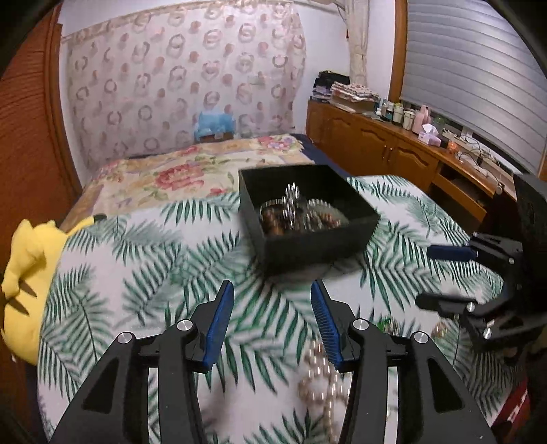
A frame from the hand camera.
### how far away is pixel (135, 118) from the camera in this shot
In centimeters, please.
approx. 139.3 centimeters

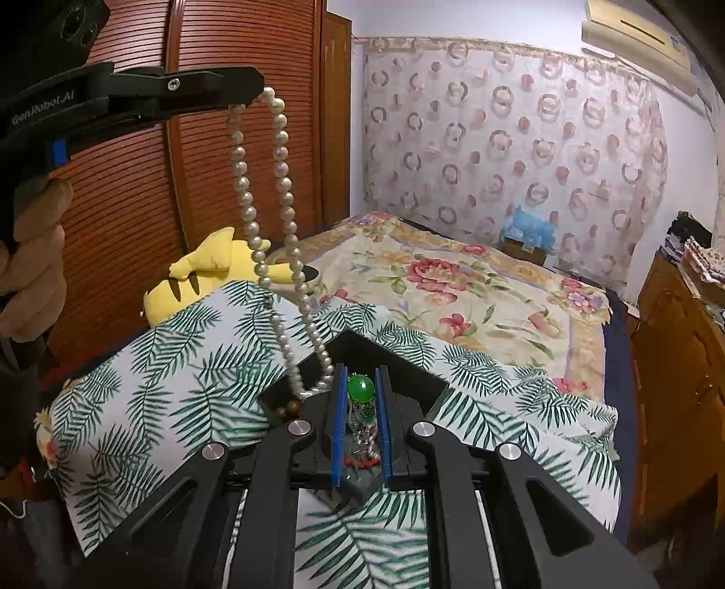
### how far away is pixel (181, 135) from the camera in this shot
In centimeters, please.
approx. 66.3 centimeters

